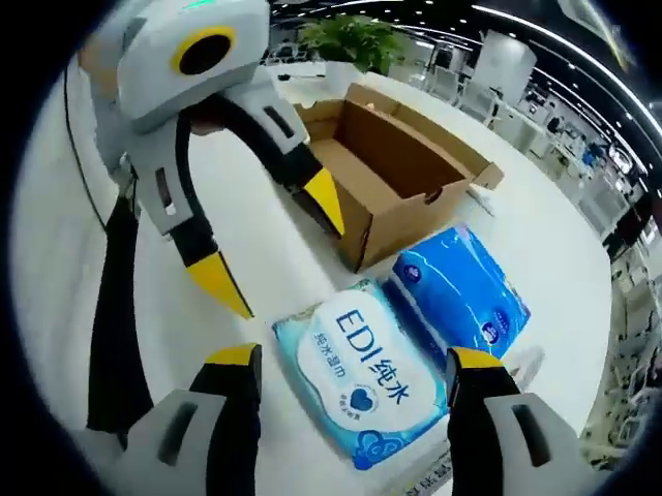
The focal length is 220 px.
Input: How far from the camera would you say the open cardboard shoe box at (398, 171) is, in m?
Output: 0.311
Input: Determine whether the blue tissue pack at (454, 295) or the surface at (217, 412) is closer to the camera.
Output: surface at (217, 412)
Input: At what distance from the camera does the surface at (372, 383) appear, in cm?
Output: 12.3
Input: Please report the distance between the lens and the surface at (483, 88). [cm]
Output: 170.9
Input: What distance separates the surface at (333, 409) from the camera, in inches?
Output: 4.4
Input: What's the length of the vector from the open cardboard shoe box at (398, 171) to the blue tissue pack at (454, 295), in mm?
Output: 216
